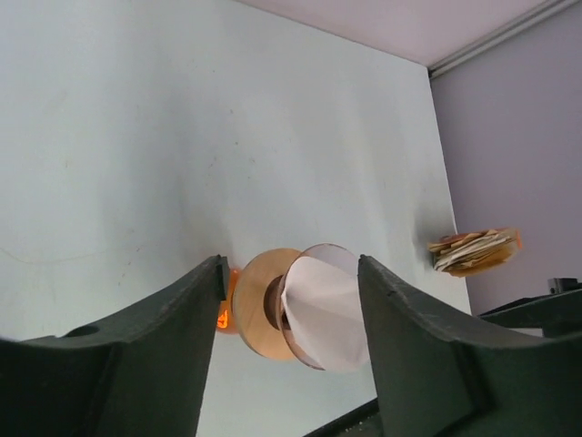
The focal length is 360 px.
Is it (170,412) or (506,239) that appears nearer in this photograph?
(170,412)

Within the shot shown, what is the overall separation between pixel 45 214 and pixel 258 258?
237 millimetres

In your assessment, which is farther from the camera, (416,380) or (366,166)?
(366,166)

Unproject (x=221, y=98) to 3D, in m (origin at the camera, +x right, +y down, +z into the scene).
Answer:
(-0.110, -0.185, 0.535)

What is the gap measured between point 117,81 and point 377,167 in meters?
0.492

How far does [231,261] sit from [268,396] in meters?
0.200

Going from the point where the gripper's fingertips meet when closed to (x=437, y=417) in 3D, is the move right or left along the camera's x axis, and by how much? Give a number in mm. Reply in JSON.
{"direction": "right", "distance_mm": 32}

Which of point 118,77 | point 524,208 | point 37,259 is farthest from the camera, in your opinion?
point 524,208

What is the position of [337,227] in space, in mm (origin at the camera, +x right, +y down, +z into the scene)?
(78, 11, 639)

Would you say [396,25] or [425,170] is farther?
[425,170]

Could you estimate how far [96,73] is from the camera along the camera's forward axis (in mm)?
434

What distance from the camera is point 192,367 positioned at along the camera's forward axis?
10.6cm

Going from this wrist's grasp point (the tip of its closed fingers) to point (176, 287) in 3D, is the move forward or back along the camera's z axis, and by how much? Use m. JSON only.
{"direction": "back", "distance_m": 0.041}

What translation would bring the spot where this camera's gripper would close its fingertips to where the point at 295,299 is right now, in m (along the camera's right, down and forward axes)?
(0.003, 0.049, 0.155)

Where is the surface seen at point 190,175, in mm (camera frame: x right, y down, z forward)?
(-142, -63, 488)

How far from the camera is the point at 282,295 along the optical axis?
0.304m

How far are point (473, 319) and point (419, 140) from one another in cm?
82.3

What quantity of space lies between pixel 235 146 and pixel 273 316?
11.12 inches

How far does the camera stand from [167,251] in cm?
45.3

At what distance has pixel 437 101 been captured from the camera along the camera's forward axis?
3.184 ft

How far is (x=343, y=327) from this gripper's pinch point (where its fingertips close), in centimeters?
18.5

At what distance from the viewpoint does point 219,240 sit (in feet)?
1.634

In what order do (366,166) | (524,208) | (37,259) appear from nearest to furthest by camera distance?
(37,259) → (366,166) → (524,208)

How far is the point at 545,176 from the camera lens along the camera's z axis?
777 mm

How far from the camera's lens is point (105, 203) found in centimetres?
41.9

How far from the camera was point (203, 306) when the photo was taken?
119 mm

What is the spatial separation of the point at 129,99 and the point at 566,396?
1.672 feet
